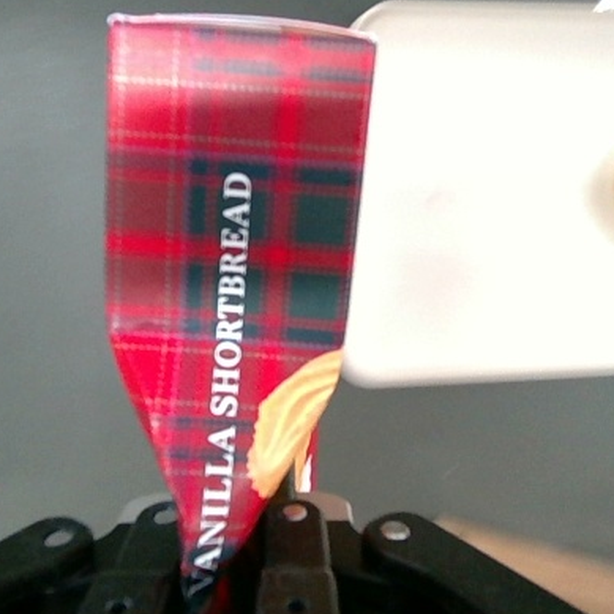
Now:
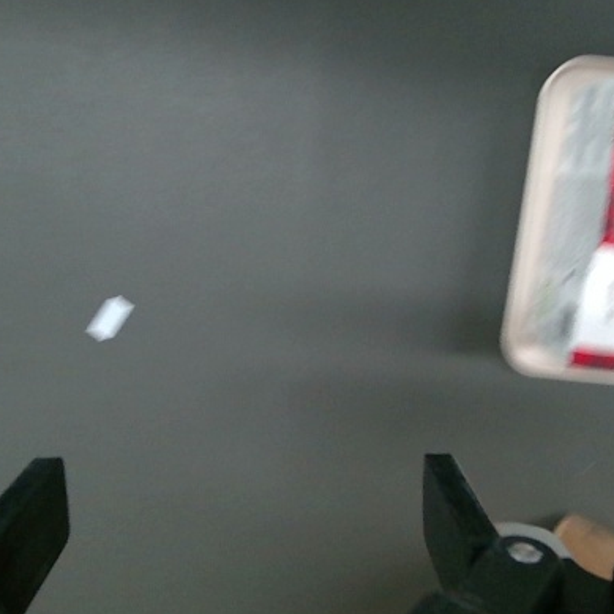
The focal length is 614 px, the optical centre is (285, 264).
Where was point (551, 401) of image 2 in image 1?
[402, 407]
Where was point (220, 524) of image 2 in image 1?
hidden
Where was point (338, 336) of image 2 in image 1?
hidden
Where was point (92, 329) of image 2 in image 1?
out of view
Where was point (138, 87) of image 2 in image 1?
out of view
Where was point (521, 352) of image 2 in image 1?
[361, 359]
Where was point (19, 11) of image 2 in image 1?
out of view
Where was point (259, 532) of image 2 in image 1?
hidden
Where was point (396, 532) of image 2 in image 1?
hidden
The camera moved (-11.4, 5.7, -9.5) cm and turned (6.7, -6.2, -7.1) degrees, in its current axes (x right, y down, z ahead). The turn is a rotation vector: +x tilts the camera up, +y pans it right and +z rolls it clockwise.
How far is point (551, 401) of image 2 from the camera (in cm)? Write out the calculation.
In image 1: (402, 407)
Lens distortion: small
Corrected for the turn = (402, 407) rotated by (-6.7, 6.2, 7.1) degrees = (454, 509)
Disparity in y = 509 − 401 = 108 px
Pixels from centre = 509 − 264 = 245 px
Depth = (focal length × move down − pixels from centre × move ahead) / disparity = (614 × 5.7 − 245 × (-9.5)) / 108 = (3499.8 − (-2327.5)) / 108 = 5827.3 / 108 = 54.0 cm
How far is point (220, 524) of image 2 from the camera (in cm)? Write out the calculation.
In image 1: hidden, so can't triangulate
Depth ≈ 56.5 cm
